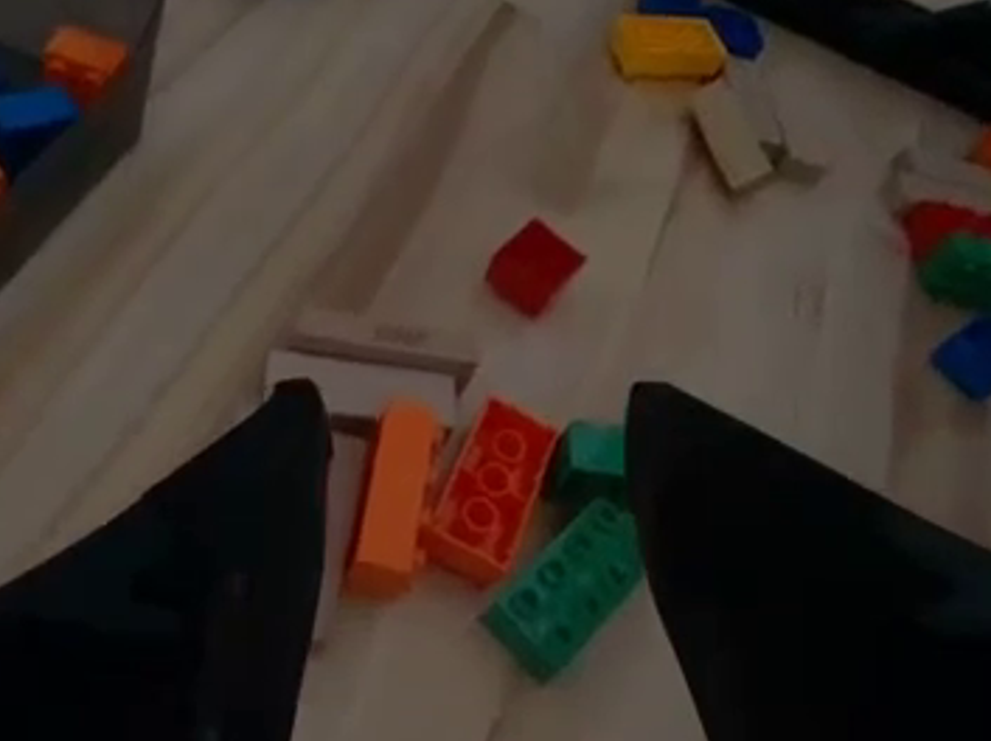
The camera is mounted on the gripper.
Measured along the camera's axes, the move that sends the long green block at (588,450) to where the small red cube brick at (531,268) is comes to 1.3 centimeters left, 7.0 centimeters up and 6.1 centimeters forward.
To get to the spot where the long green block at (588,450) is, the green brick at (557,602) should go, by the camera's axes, 1.6 centimeters right, 4.9 centimeters up and 2.6 centimeters forward.
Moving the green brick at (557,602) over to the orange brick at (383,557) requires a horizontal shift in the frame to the left.
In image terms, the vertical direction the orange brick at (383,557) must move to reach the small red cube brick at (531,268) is up.
